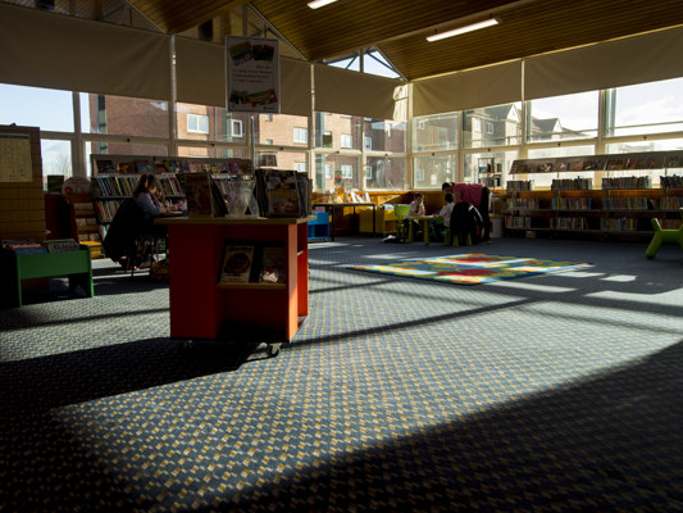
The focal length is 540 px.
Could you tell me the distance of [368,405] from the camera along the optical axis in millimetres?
2583

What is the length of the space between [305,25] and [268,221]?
1074 cm

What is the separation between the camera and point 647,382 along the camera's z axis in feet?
9.10

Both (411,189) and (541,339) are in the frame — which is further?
(411,189)

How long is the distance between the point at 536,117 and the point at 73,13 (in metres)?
10.4

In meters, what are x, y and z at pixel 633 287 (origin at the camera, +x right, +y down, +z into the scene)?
(3.13, 0.34, 5.63)

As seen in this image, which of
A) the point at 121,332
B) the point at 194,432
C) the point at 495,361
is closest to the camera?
the point at 194,432

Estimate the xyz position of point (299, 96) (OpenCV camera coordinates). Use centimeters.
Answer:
(-104, -397, 1359)

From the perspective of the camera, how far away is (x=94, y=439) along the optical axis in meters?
2.28

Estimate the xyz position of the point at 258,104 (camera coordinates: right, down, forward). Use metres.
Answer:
(-0.79, -1.45, 5.24)

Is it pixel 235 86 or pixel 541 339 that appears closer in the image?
pixel 541 339

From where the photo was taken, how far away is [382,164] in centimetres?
1571

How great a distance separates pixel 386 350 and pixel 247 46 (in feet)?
10.9

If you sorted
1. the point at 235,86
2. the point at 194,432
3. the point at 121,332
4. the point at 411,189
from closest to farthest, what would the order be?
the point at 194,432 → the point at 121,332 → the point at 235,86 → the point at 411,189

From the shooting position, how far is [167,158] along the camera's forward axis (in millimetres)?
10263

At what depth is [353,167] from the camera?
15.1m

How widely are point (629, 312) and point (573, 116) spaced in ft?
31.7

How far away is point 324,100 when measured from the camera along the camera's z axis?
46.0ft

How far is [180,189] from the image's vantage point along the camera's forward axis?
9809 millimetres

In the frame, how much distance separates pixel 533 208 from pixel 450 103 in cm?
402

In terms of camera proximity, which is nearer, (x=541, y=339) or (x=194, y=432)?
(x=194, y=432)

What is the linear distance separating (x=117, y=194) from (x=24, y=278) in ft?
14.8

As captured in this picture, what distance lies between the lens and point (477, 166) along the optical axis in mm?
14722
